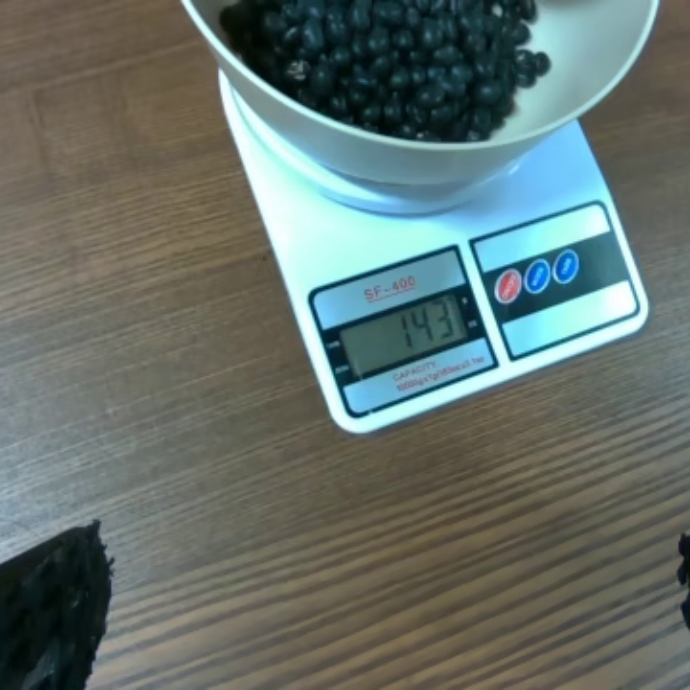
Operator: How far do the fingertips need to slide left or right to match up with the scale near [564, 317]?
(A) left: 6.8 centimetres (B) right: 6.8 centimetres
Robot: B
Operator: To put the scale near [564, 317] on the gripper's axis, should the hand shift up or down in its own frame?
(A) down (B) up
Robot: A
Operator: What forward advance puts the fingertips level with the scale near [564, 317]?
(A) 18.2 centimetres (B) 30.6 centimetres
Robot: A
